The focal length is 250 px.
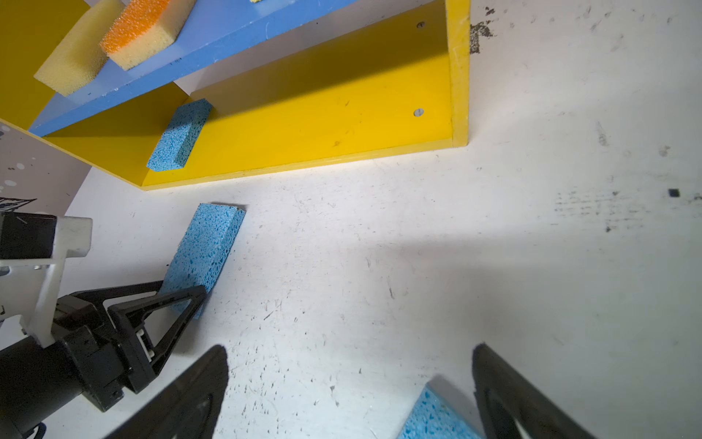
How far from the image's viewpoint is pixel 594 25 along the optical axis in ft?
0.720

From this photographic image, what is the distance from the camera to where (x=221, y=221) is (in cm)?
29.4

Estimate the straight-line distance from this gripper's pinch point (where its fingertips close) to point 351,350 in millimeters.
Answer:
110

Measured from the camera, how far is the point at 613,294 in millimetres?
148

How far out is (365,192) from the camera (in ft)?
0.812

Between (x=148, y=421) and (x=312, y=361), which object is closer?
(x=148, y=421)

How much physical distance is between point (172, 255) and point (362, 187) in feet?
0.901

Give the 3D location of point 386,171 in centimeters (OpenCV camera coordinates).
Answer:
(3.7, -4.3, 24.7)

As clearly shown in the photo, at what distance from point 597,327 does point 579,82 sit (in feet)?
0.595

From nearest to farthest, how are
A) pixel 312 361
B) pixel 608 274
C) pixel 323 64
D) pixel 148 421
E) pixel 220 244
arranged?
1. pixel 148 421
2. pixel 608 274
3. pixel 312 361
4. pixel 220 244
5. pixel 323 64

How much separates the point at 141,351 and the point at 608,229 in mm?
354

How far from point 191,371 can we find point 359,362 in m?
0.138

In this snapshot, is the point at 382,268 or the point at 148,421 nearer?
the point at 148,421

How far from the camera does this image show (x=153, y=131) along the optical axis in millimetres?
435

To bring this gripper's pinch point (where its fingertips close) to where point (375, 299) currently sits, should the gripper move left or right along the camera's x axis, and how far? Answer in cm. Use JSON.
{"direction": "right", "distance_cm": 2.1}

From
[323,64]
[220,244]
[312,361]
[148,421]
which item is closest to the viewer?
[148,421]

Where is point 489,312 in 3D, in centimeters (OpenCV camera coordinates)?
(9.6, 6.1, 16.9)

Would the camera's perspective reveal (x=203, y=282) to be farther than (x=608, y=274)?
Yes

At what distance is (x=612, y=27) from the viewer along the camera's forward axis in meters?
0.212

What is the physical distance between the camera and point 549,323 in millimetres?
155

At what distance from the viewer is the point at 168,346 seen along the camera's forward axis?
223mm

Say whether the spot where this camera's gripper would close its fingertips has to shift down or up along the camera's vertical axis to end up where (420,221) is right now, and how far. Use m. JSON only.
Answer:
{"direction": "up", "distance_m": 0.047}

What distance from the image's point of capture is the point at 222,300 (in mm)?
266

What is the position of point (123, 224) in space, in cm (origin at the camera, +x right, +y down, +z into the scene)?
(-38.4, 1.1, 41.7)

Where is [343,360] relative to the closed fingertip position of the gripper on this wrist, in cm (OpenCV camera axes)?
(-0.5, 5.4, 9.9)

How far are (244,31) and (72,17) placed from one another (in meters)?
0.397

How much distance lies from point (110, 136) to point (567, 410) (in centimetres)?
58.9
